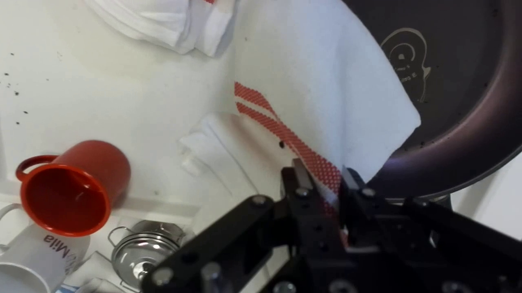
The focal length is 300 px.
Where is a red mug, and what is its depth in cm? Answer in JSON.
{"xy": [73, 186], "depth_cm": 37.2}
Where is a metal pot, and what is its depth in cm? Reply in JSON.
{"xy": [149, 242], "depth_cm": 38.9}
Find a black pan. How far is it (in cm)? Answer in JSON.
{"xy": [450, 40], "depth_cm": 33.2}
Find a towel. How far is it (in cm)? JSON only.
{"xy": [184, 25], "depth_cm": 28.0}
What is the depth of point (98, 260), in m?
0.433
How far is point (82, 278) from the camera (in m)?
0.440
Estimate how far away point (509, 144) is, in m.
0.331
